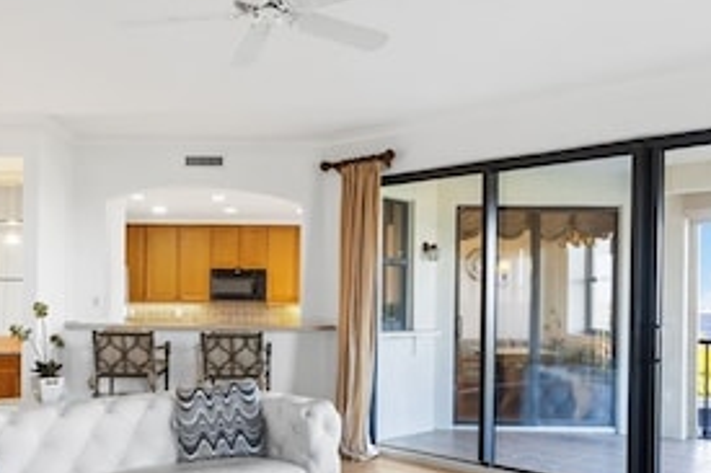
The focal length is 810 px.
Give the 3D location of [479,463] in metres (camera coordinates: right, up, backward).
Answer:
(0.91, -1.70, -5.93)

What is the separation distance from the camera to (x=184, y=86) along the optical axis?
525 cm

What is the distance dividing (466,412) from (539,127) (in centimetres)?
296

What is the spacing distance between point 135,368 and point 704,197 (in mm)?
5045

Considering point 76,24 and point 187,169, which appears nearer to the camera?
point 76,24

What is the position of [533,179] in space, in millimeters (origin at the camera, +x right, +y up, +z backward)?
(1397, 427, -6532)

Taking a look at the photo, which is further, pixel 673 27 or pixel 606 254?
pixel 606 254

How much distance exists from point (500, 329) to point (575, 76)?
8.07 ft

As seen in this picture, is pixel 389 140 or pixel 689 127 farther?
pixel 389 140

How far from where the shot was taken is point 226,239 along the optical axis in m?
11.1

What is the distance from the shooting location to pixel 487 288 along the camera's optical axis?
6.10 meters

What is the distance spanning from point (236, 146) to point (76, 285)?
1838 millimetres

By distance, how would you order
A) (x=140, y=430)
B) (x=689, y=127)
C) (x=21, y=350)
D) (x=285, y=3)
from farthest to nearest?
1. (x=21, y=350)
2. (x=689, y=127)
3. (x=140, y=430)
4. (x=285, y=3)

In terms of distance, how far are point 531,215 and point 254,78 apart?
281 cm

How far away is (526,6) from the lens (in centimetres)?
390

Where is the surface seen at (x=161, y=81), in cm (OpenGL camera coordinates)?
(-123, 96, -512)

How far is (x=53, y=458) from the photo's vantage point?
3.60m

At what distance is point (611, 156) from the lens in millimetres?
5325

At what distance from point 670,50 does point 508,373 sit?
10.5ft

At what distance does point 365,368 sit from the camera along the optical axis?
21.0ft

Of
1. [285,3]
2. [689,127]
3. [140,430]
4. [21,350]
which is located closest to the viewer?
[285,3]

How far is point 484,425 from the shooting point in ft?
19.6

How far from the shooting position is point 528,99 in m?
5.64
